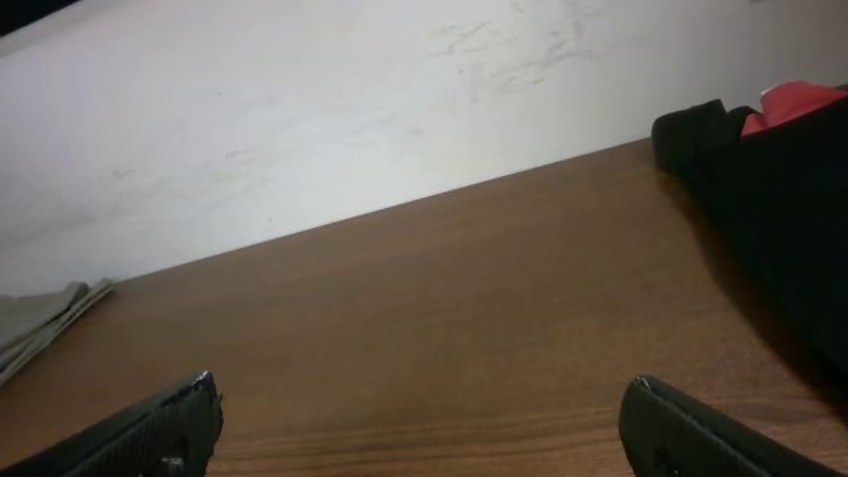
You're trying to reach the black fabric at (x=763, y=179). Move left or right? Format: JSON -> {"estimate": "right"}
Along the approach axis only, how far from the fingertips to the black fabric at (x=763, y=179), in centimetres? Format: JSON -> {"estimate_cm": 30}
